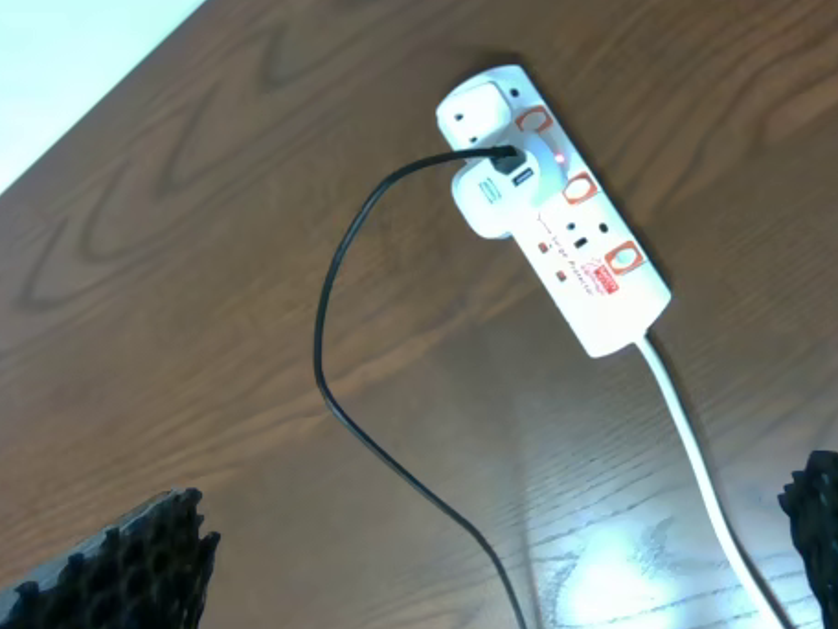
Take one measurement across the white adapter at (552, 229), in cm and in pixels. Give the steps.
True size: about 20.7 cm
Edge pixels: (456, 87), (629, 343)
Apparent size = sqrt((629 - 456)^2 + (343 - 87)^2) = 309 px
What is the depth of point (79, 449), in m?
0.56
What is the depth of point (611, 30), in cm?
40.0
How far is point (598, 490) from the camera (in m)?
0.41
